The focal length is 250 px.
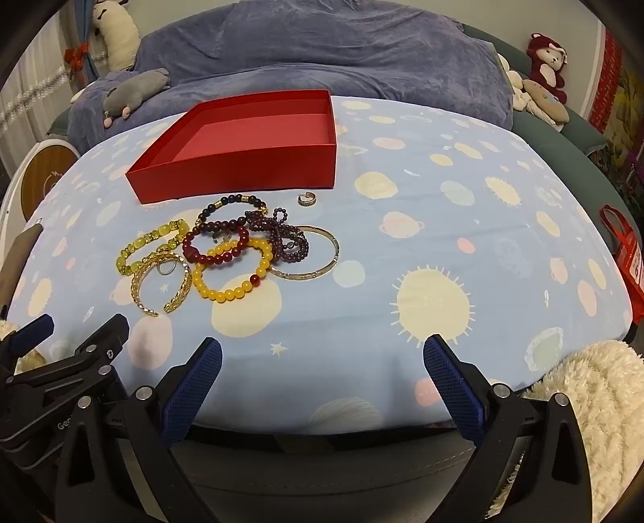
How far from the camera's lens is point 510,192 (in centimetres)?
26.9

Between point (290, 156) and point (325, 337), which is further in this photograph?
point (290, 156)

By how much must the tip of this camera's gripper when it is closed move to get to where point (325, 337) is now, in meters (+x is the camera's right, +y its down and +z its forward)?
(0.000, 0.007, 0.028)

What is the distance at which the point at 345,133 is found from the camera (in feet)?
1.09

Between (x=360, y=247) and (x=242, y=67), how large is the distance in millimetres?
1354

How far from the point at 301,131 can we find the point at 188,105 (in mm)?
806

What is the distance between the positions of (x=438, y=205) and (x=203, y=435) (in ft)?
0.95

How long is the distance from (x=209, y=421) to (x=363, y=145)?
13.63 inches

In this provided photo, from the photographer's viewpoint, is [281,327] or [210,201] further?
[210,201]

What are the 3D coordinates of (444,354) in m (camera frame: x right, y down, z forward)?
(0.050, 0.035, 0.091)

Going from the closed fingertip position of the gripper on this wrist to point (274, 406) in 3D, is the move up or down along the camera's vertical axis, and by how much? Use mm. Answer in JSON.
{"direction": "down", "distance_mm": 44}

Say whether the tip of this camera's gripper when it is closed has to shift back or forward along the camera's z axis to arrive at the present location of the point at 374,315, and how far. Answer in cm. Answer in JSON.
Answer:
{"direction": "forward", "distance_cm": 3.7}

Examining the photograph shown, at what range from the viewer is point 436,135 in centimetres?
35.3

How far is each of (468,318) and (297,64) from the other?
1269mm

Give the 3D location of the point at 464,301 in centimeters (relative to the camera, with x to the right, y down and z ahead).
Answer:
(11.0, 2.4, 17.1)

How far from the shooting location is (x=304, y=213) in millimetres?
224

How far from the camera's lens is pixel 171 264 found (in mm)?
190

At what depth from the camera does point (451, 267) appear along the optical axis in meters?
0.19

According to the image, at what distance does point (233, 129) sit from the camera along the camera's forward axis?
0.35m

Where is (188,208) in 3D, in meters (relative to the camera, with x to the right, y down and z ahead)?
(-0.143, -0.066, 0.231)

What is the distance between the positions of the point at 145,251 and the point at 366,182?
0.24 metres

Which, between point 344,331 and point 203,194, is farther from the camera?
point 203,194

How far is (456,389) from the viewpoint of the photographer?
75 mm

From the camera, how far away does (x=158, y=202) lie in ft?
0.79

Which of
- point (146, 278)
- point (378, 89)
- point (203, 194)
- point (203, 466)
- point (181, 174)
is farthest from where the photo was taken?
point (378, 89)

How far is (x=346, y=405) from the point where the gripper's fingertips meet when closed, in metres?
0.04

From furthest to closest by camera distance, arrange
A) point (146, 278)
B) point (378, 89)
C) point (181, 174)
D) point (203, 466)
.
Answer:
point (378, 89), point (181, 174), point (146, 278), point (203, 466)
